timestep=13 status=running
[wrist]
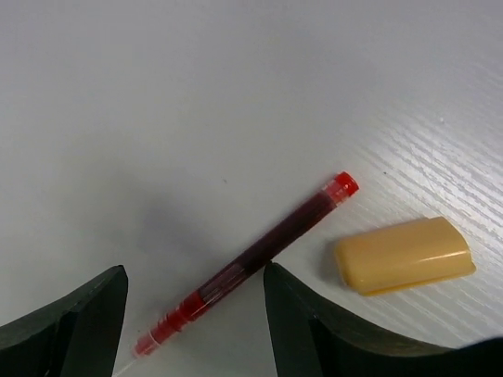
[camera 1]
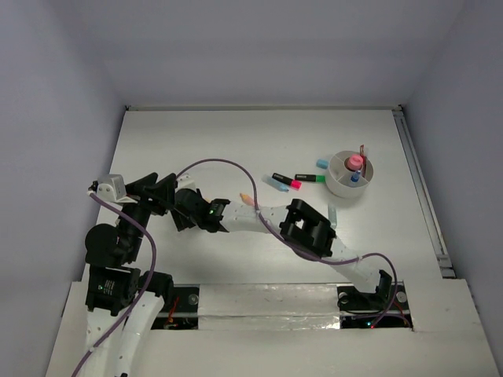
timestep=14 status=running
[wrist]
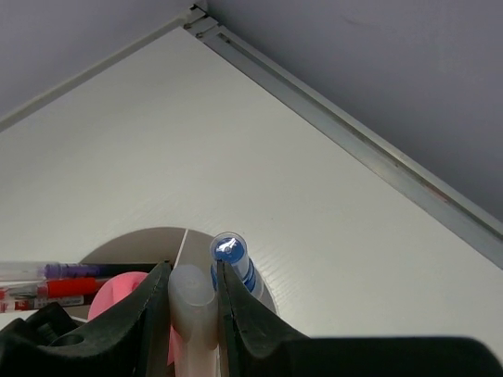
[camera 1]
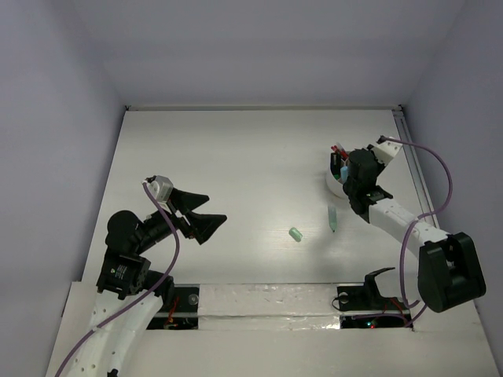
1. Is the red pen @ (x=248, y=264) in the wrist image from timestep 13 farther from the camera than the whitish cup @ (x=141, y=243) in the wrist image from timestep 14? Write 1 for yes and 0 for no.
0
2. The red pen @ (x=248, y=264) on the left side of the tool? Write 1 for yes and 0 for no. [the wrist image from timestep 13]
0
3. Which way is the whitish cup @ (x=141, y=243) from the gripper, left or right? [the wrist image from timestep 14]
Left.
